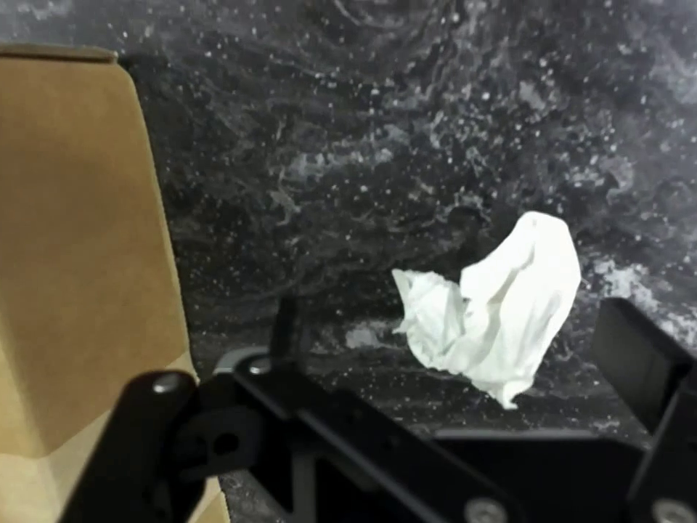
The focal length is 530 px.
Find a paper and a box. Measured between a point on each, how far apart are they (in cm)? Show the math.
Paper: at (481, 324), depth ~ 16.5 cm
Box: at (35, 309), depth ~ 16.3 cm
Difference across the image ~ 13.7 cm
Depth difference = 16.5 - 16.3 = 0.2 cm
Straight-line distance = sqrt(difference across the image**2 + depth difference**2) = sqrt(13.7**2 + 0.2**2) = 13.7 cm
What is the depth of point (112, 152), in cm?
19.4
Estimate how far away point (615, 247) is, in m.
0.184
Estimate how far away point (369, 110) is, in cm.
19.0
